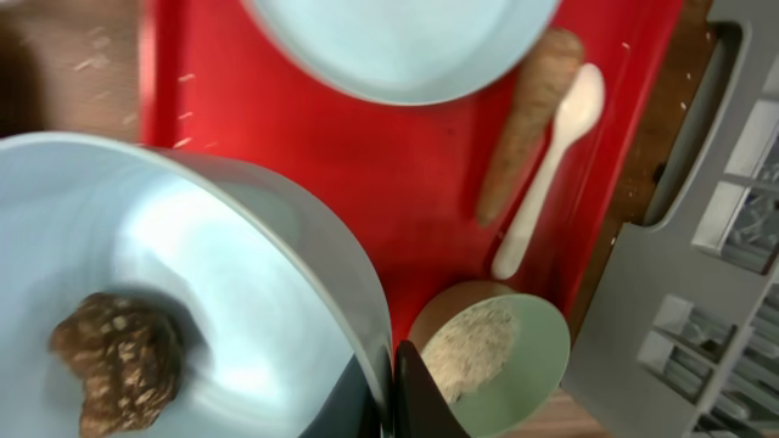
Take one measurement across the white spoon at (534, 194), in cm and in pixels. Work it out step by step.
Actual size ≈ 15.3 cm
Opposite edges: (493, 271), (600, 72)
Size in the image = sqrt((600 - 493)^2 + (271 - 72)^2) = 226 px
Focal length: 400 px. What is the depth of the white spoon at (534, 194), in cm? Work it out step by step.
Distance from the camera = focal length * actual size / size in the image = 400 * 15.3 / 226 = 27.1 cm
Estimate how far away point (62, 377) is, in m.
0.104
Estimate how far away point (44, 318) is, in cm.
10.3
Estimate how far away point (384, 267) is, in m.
0.270
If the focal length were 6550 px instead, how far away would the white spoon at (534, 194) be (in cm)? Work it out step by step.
Distance from the camera = focal length * actual size / size in the image = 6550 * 15.3 / 226 = 443.4 cm
